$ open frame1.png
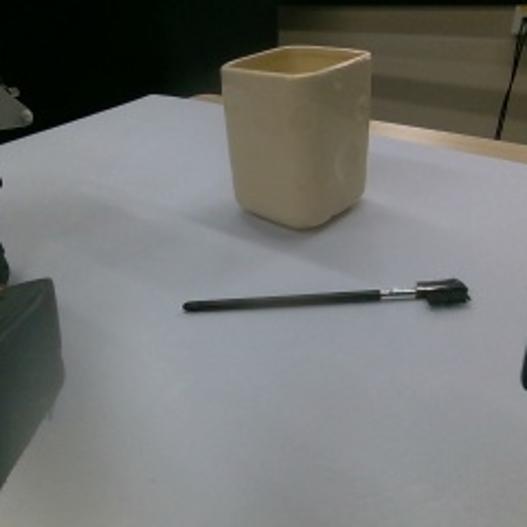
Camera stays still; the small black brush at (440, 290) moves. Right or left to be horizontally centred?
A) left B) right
A)
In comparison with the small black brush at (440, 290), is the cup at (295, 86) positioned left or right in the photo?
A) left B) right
A)
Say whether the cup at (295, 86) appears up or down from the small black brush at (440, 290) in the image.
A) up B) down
A)
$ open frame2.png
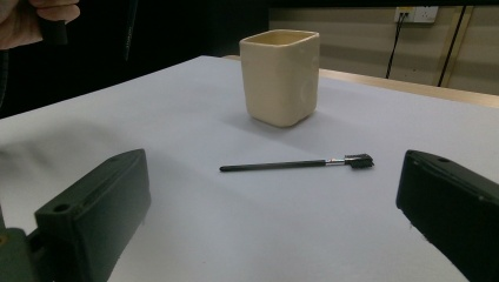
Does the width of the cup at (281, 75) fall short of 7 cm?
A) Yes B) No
B)
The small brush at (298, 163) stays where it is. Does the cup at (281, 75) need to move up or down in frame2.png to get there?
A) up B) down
B)
